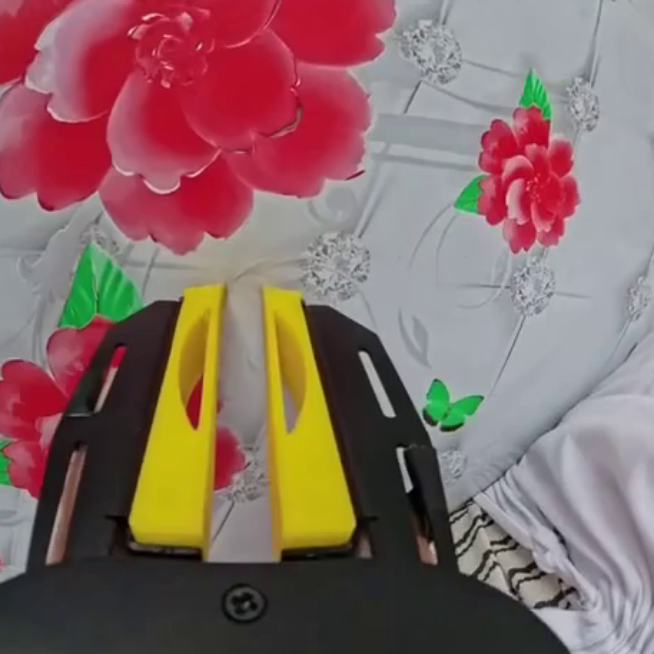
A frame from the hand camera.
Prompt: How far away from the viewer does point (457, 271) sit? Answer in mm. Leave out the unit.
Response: 229

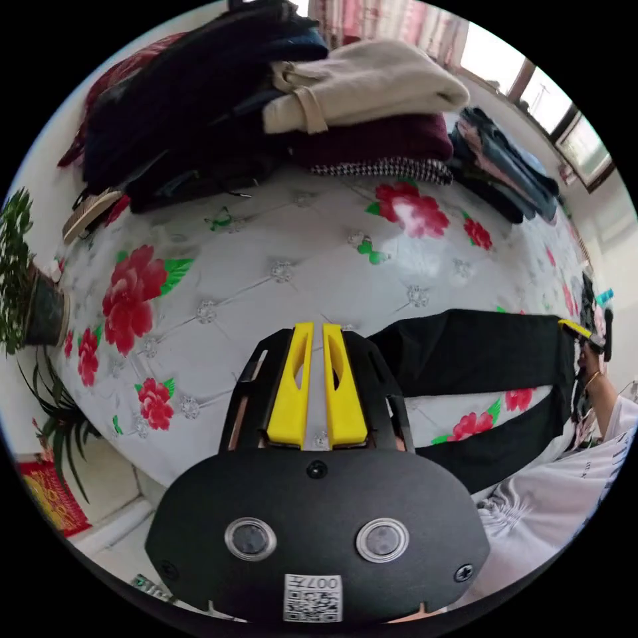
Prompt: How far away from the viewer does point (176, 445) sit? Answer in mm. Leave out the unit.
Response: 216

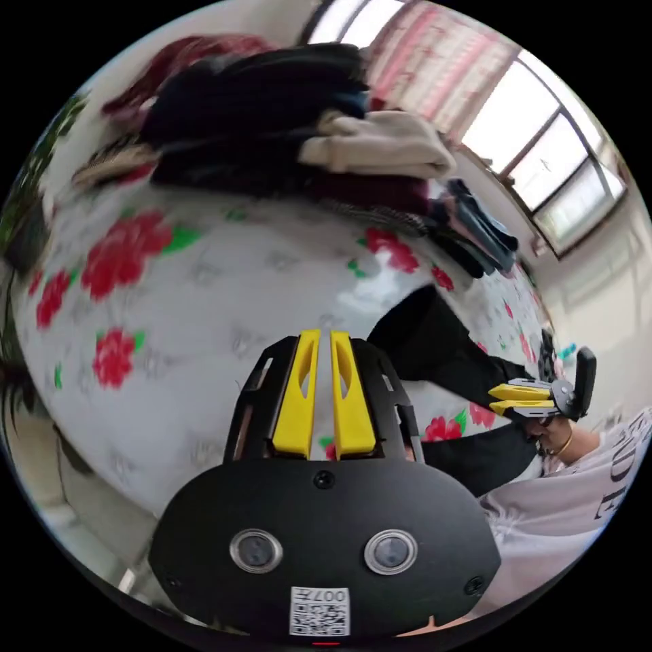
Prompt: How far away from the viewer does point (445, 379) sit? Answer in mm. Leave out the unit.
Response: 335

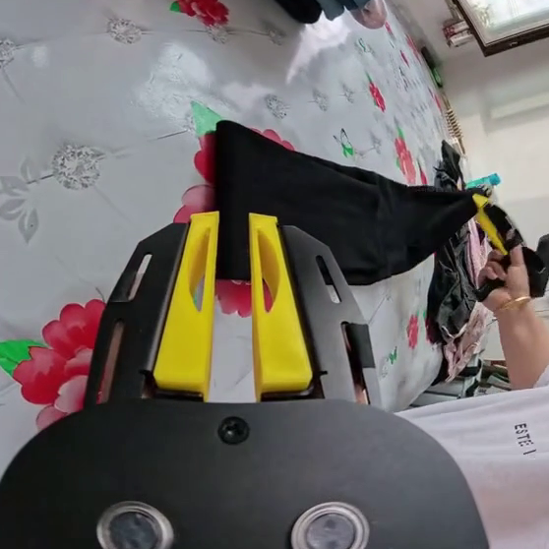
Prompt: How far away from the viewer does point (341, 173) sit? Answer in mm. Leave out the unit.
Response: 399

